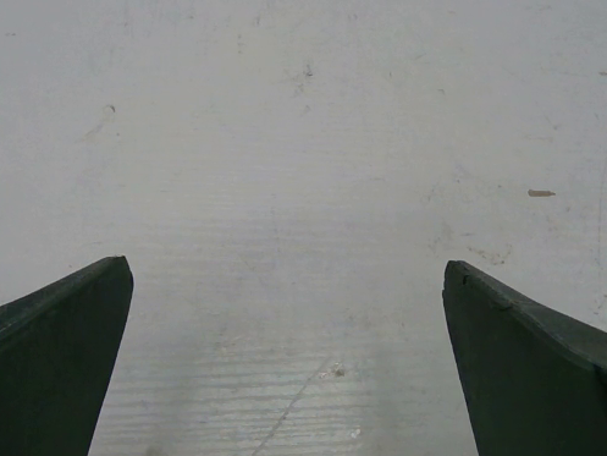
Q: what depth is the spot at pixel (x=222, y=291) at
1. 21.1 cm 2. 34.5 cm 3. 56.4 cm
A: 1
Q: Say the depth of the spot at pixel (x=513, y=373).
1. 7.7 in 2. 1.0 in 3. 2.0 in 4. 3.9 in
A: 4
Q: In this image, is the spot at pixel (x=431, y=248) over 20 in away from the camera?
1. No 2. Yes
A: 1
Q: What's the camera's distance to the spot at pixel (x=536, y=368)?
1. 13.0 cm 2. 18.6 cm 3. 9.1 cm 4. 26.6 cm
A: 3
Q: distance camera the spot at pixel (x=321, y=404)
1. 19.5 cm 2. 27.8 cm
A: 1
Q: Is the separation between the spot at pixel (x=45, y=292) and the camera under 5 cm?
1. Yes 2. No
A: 2
